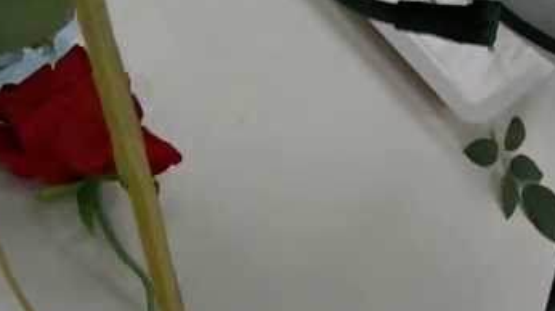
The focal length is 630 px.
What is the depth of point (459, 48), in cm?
72.4
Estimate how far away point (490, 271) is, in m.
0.577
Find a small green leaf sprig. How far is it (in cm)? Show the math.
Position in the image: (520, 181)
Edge pixels: (493, 137), (554, 242)
Size in the image = √((554 - 493)² + (242 - 137)²) = 121 px
True size ≈ 13.1 cm
Depth = focal length · true size / size in the image = 630 · 13.1 / 121 = 68.2 cm
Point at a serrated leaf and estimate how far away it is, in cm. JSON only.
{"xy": [544, 210], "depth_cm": 68.2}
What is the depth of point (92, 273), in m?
0.339
